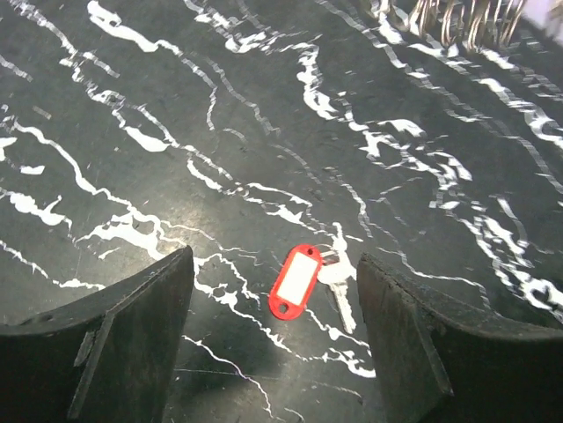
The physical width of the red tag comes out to 0.9 in.
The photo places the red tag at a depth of 8.2 in.
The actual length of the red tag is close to 1.9 in.
